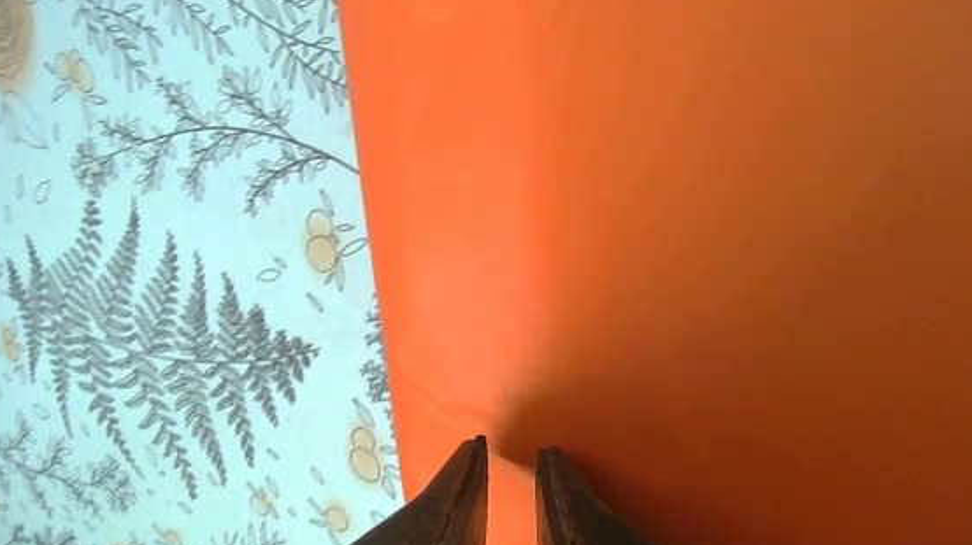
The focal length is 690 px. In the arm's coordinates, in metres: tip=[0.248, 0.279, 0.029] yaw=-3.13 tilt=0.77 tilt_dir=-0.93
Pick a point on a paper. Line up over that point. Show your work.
Paper: at (743, 216)
Going straight down, the gripper lands at: (524, 449)
Gap right in the picture ≈ 0.044 m
Gap up in the picture ≈ 0.052 m
Picture right, in the arm's axes = (cos(yaw), sin(yaw)) = (cos(-3.13), sin(-3.13)) = (-1.000, -0.012)
Picture up, in the arm's axes = (-sin(yaw), cos(yaw)) = (0.012, -1.000)
Move = gap right × picture right + gap up × picture up = 0.044 × (-1.000, -0.012) + 0.052 × (0.012, -1.000) = (-0.043, -0.053) m
Goal = tip + move = (0.248, 0.279) + (-0.043, -0.053) = (0.205, 0.226) m
Distance to move = √((-0.043)² + (-0.053)²) = 0.068 m
Lined up before the move (within 0.02 m)? 0.068 ≥ 0.02, so no
